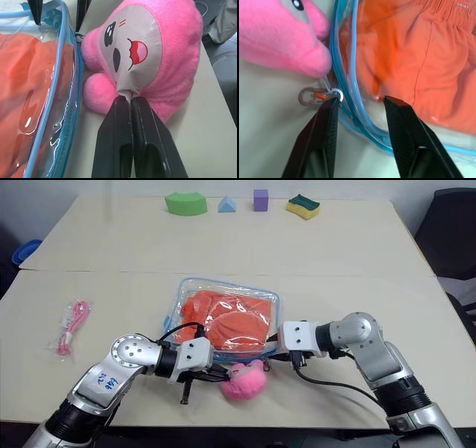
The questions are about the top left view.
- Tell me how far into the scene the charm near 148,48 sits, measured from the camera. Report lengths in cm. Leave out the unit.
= 7.6
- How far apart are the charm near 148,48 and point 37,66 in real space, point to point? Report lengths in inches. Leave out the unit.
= 3.7
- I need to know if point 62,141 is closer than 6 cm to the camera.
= Nope
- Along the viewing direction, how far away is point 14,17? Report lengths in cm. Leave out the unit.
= 17.2
